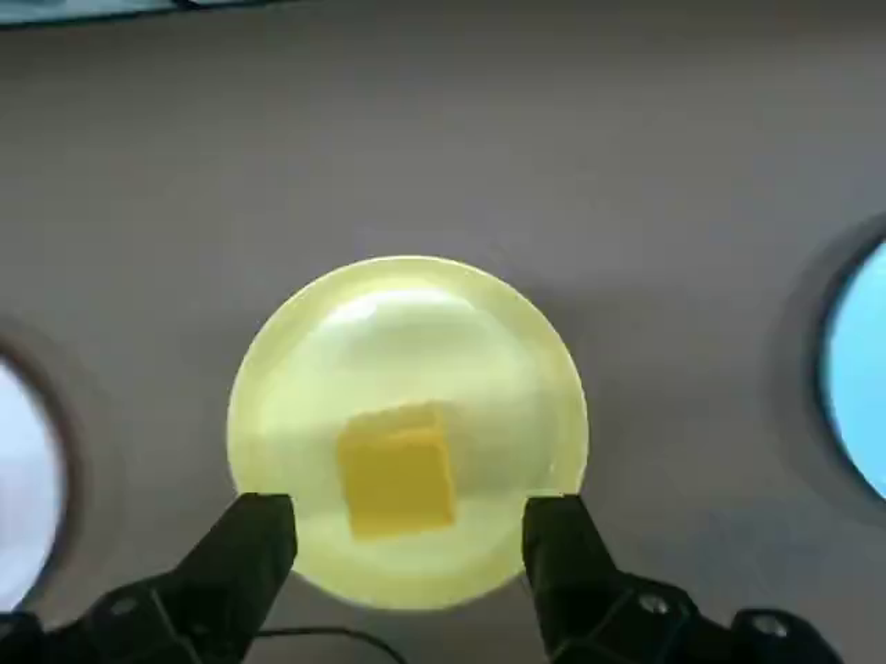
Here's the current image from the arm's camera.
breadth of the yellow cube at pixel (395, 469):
4.8cm
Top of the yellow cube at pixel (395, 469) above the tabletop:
5.5cm
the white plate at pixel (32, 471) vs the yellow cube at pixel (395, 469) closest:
The yellow cube
